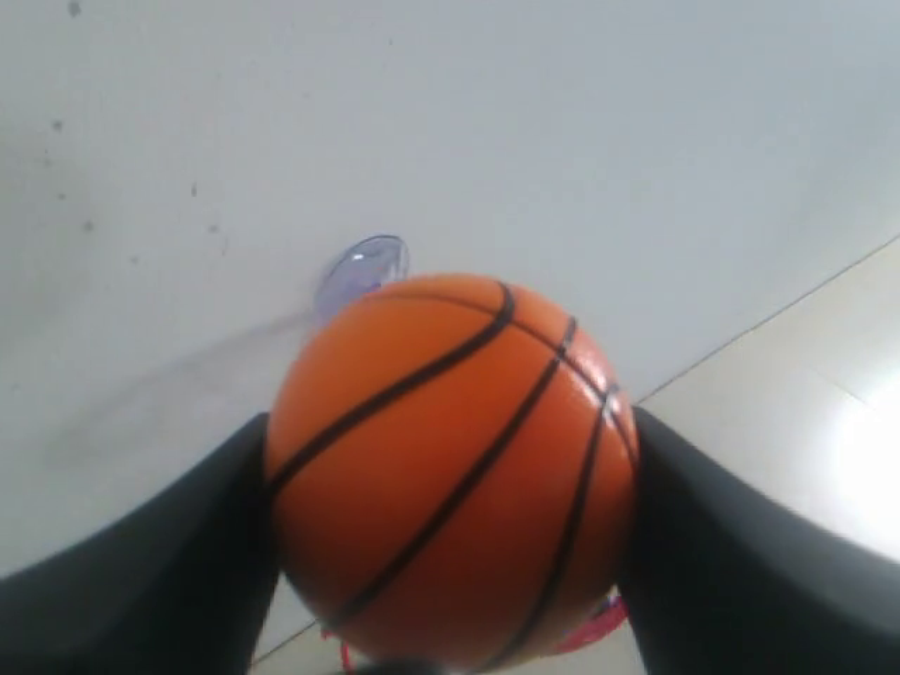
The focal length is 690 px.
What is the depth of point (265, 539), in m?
0.102
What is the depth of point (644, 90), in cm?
28.0
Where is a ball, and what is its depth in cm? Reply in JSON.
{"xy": [452, 443], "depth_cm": 8.7}
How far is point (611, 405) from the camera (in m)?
0.098
